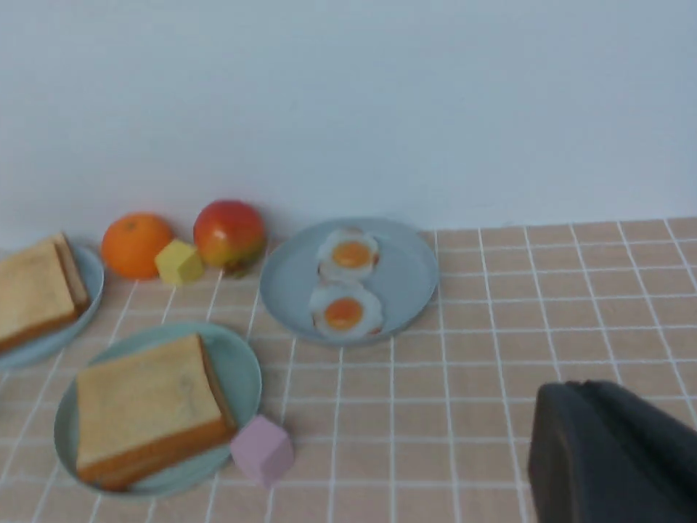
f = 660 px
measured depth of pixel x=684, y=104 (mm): 642
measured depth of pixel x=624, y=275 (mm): 668
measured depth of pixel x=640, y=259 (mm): 684
